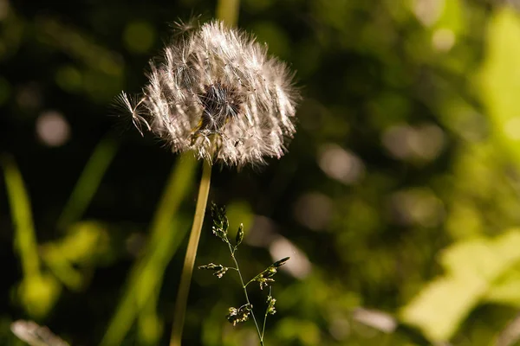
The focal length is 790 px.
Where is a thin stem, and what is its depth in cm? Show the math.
Location: (266, 314)
Opposite edges: (262, 338), (270, 286)
Size in pixels = sqrt((270 - 262)^2 + (338 - 286)^2) = 53 px
Actual size: about 1.3 cm
Distance = focal length * actual size / size in pixels = 790 * 1.3 / 53 = 19.4 cm
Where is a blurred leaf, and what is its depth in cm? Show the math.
Location: (88, 182)
Opposite edges: (62, 228), (112, 137)
Size in pixels = sqrt((112 - 62)^2 + (228 - 137)^2) = 104 px
Actual size: about 3.8 cm
Distance = focal length * actual size / size in pixels = 790 * 3.8 / 104 = 28.9 cm
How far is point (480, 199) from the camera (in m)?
0.34
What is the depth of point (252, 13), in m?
0.34
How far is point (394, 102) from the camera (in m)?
0.35
